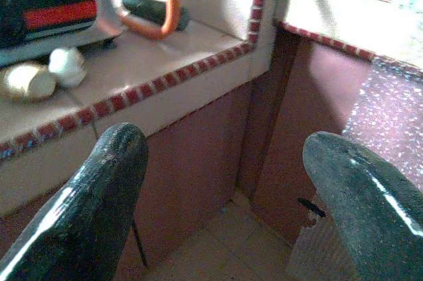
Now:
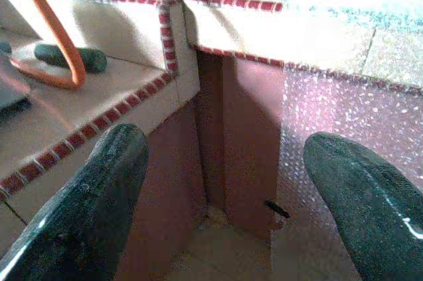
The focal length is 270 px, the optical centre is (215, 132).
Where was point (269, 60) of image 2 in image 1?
[358, 50]
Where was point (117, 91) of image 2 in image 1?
[197, 50]
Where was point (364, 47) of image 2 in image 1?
out of view
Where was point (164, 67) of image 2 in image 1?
[244, 38]
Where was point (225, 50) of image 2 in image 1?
[312, 31]
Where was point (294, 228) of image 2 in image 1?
[330, 227]
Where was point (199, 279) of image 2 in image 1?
[212, 256]
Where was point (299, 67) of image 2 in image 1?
[391, 62]
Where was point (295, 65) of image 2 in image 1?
[387, 59]
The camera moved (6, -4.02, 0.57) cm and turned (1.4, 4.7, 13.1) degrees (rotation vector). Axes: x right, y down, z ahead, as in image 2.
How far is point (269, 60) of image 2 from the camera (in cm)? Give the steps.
In image 1: (358, 50)
Lens distortion: small
With the camera's turn undone = (358, 50) rotated by (-1.4, -4.7, -13.1) degrees = (310, 33)
Shift in x = 310 - 269 = 41 px
Pixels from centre = 310 - 215 = 95 px
Depth = (focal length · move right - pixels from centre · move ahead) / shift = (270 · 6 - 95 · 0.57) / 41 = (1620 - 54.15) / 41 = 1565.85 / 41 = 38.2 cm
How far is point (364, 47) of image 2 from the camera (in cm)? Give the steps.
In image 1: out of view, so can't triangulate
Estimated depth ≈ 29.2 cm
